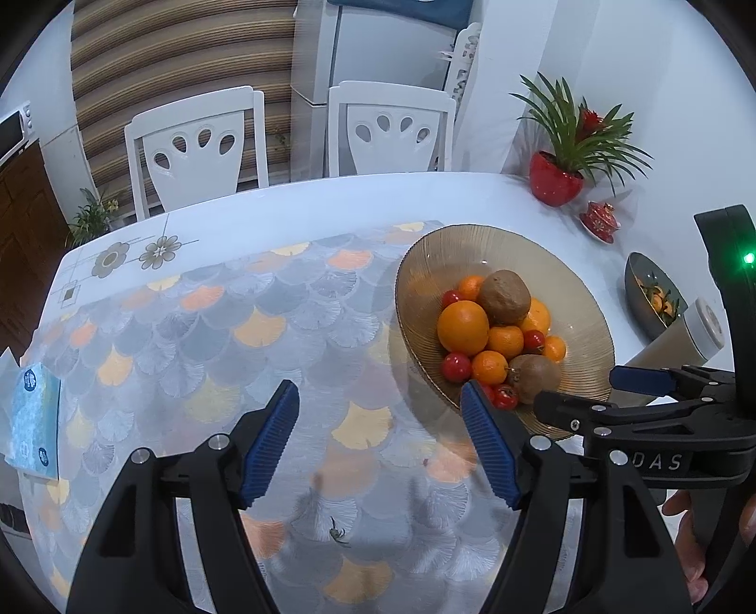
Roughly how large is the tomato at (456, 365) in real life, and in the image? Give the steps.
Actual size ~ 3.0 cm
Endpoints: (456, 352), (456, 382)
Size in pixels = 382 - 352 = 30 px
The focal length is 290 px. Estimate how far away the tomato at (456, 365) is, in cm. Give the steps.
Depth = focal length * actual size / size in pixels = 290 * 3.0 / 30 = 29.0 cm
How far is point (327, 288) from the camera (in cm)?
33.6
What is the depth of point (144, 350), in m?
0.25
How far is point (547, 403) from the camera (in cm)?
12.7
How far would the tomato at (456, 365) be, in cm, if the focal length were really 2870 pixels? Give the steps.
Depth = focal length * actual size / size in pixels = 2870 * 3.0 / 30 = 287.0 cm
